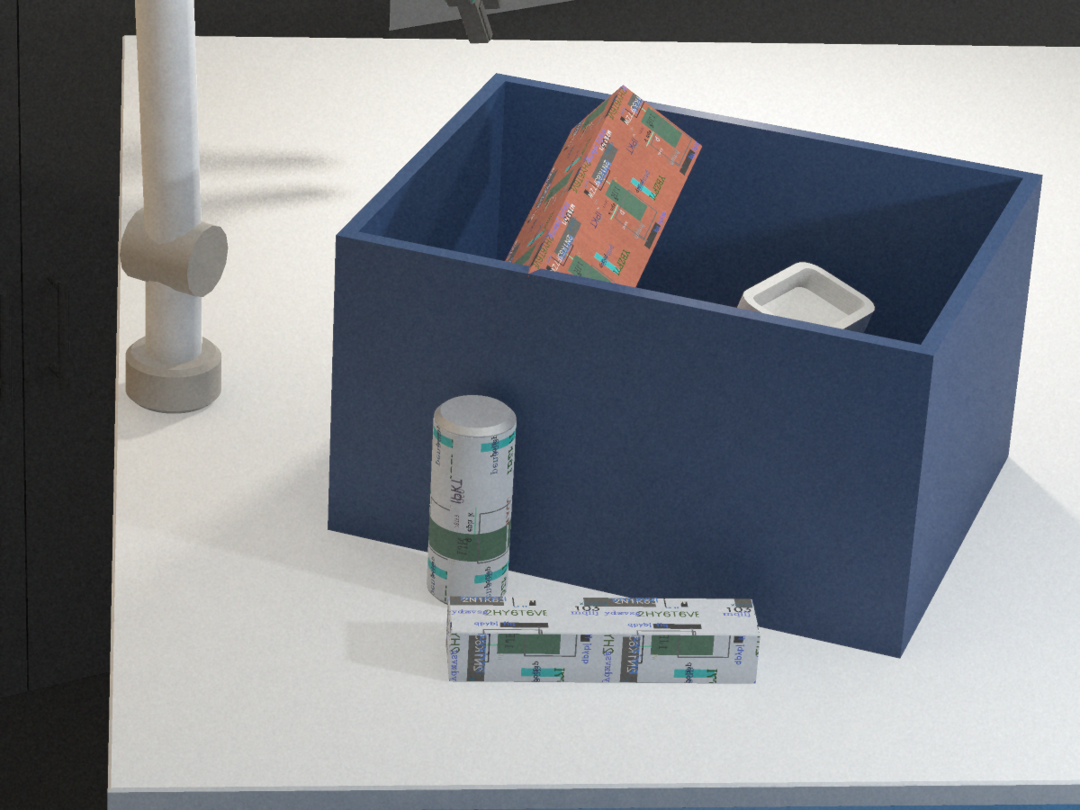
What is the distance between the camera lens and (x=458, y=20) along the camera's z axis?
5500mm

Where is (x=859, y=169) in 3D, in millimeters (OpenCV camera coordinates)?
(222, -163, 2628)

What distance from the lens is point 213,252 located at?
265.8 centimetres

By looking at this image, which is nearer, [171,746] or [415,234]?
[171,746]

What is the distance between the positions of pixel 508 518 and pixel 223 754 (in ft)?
0.881

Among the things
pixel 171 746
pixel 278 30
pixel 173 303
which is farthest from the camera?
pixel 278 30

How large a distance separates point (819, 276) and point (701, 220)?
0.164 meters

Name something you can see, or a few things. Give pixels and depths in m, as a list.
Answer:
- box [607,193]: 2.484 m

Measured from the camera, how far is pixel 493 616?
94.27 inches

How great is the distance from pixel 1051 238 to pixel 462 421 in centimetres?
77.7

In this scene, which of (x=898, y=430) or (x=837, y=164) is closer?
(x=898, y=430)

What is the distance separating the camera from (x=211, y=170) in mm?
3062

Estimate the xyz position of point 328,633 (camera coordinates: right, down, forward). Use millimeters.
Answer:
(-136, 147, 2438)

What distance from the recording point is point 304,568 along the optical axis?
2.509m

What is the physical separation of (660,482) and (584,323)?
0.118 meters

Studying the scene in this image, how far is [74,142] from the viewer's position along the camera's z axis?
3.586 meters

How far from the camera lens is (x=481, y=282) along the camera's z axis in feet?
7.977

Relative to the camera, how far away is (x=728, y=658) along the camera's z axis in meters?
2.398
